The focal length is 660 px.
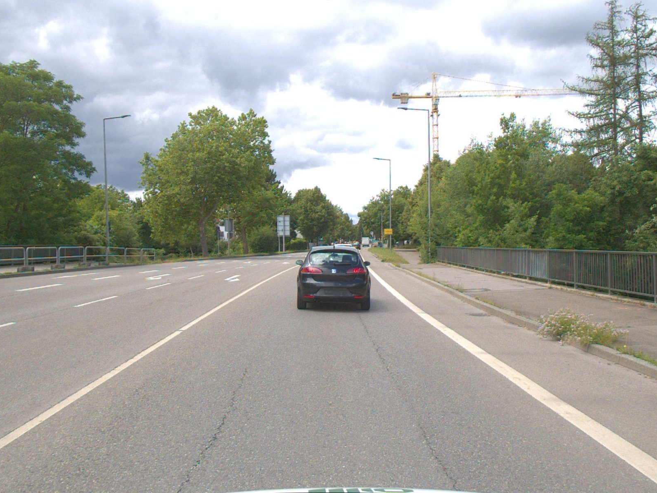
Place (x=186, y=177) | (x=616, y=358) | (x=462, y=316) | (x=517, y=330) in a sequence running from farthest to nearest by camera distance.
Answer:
(x=186, y=177) > (x=462, y=316) > (x=517, y=330) > (x=616, y=358)

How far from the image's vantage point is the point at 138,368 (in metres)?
8.01

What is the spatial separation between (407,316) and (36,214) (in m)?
34.9

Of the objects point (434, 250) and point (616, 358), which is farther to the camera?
point (434, 250)

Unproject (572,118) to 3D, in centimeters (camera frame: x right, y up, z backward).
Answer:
(1447, 722, -3939)

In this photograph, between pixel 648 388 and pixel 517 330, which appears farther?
pixel 517 330

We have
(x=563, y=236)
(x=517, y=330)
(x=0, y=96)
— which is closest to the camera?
(x=517, y=330)

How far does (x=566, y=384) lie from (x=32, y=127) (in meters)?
41.3

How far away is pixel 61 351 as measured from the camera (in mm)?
9217

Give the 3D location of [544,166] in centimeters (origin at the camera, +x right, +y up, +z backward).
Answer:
(1305, 463, -4008)

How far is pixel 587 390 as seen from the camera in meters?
7.02

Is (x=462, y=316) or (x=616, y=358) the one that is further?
(x=462, y=316)

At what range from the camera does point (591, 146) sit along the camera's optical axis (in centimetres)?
3828

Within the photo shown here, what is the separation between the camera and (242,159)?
63622 mm

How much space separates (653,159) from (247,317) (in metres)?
28.6

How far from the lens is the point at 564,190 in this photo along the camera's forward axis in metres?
34.8

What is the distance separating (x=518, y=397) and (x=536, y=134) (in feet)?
140

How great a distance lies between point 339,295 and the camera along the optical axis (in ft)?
47.5

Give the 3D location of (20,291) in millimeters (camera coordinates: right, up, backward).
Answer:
(-8926, -1257, -19197)

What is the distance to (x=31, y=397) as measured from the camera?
6527 mm

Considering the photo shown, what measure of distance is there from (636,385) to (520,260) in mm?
16540

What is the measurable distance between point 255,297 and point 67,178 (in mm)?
20797

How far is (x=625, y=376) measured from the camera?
7.72 meters
